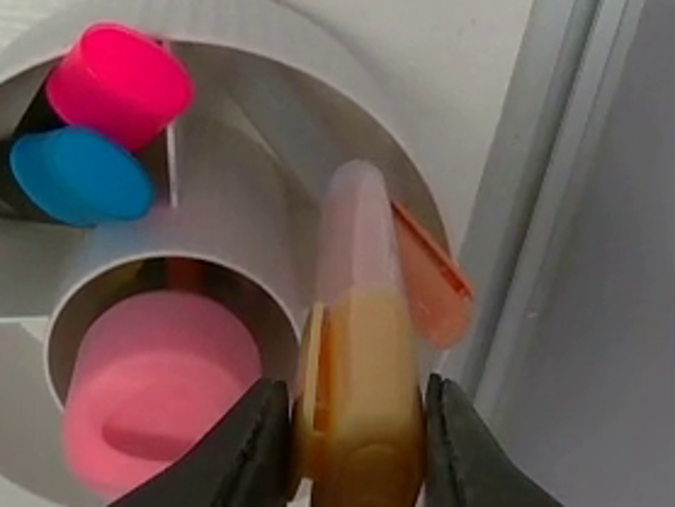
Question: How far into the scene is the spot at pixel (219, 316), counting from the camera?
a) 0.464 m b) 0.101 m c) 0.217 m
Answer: c

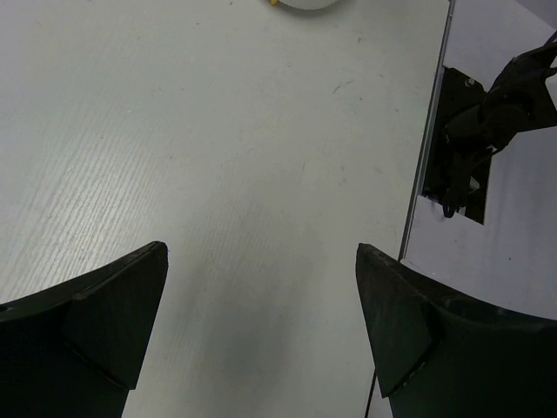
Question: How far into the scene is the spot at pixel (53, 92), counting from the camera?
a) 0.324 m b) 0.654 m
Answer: a

